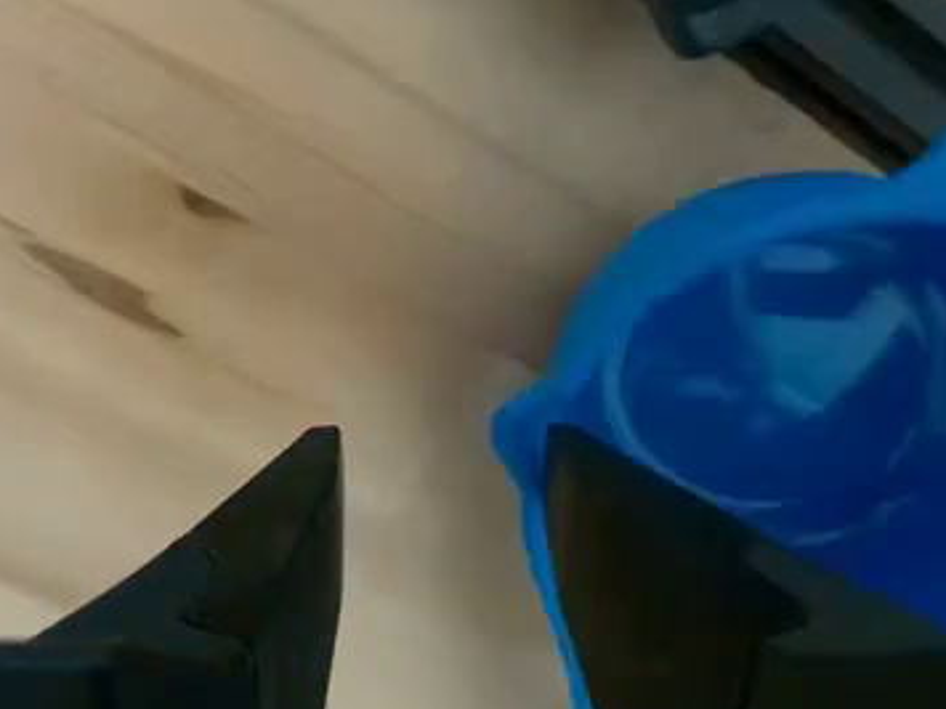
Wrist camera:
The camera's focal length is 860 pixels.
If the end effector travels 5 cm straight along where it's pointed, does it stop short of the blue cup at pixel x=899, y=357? No.
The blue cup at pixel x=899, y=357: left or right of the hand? Right, as far as I can tell.
